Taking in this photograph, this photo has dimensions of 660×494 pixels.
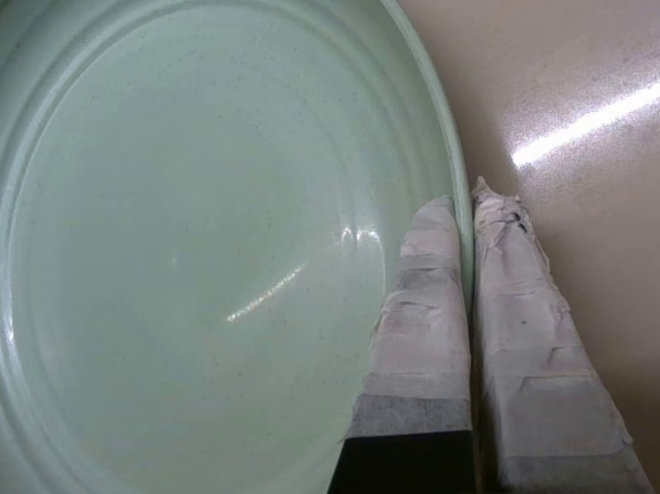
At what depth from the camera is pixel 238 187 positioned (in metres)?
0.19

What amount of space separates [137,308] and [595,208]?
15.1cm

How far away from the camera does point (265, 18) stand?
0.594 feet

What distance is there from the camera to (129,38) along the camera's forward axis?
0.21 meters

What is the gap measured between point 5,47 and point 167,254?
0.09m

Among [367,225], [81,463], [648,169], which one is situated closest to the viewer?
[648,169]

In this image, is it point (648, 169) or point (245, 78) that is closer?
point (648, 169)

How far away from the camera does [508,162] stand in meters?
0.14

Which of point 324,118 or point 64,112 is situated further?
point 64,112

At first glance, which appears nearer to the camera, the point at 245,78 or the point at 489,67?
the point at 489,67

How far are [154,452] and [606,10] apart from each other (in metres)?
0.19

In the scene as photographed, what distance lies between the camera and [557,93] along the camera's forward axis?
0.14 m

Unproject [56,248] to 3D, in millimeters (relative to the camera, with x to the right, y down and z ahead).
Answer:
(-95, 0, 219)

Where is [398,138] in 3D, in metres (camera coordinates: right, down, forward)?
(0.019, -0.030, 0.157)

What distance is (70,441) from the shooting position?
0.21 m

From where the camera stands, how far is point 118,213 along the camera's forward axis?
20.9cm

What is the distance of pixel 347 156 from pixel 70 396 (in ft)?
0.42

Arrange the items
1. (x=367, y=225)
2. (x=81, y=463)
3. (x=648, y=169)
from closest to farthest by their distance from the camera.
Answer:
1. (x=648, y=169)
2. (x=367, y=225)
3. (x=81, y=463)

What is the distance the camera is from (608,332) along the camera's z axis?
0.427 feet

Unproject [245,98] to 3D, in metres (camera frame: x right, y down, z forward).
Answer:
(-0.026, -0.047, 0.187)

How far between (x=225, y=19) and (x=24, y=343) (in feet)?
0.43

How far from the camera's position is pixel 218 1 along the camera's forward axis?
0.617 ft
